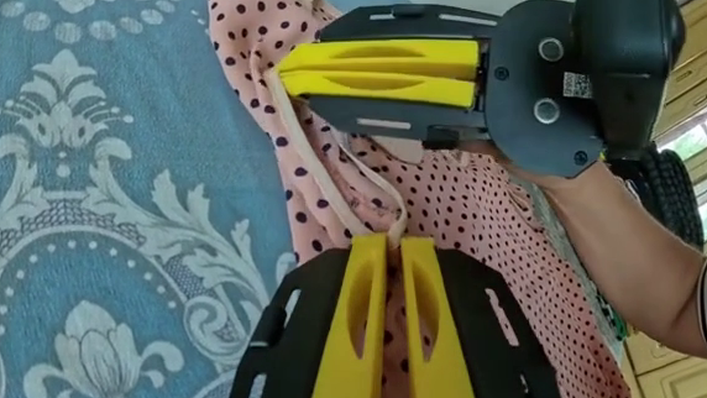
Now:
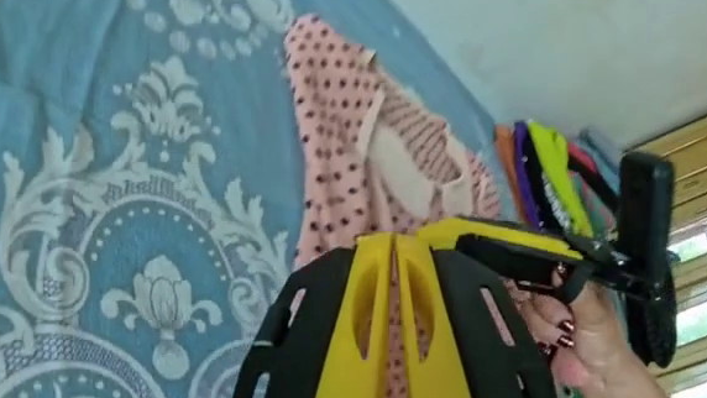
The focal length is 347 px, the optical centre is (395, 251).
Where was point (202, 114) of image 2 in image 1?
[105, 105]
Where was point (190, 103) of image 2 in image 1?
[89, 96]
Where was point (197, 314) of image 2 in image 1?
[148, 364]
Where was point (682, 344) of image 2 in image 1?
[703, 240]
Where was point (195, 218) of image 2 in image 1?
[118, 237]
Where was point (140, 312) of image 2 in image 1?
[73, 384]
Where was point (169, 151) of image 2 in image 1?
[69, 163]
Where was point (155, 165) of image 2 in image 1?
[52, 186]
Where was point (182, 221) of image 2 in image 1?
[101, 247]
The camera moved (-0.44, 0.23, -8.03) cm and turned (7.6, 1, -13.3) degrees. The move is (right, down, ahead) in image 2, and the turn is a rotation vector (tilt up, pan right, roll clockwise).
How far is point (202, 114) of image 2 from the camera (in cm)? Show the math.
Same point in image 1: (105, 105)
Lens distortion: too large to triangulate
Estimated depth ≈ 26.9 cm
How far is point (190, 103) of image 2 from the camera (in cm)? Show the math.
Same point in image 1: (89, 96)
Lens distortion: too large to triangulate
Estimated depth ≈ 26.1 cm
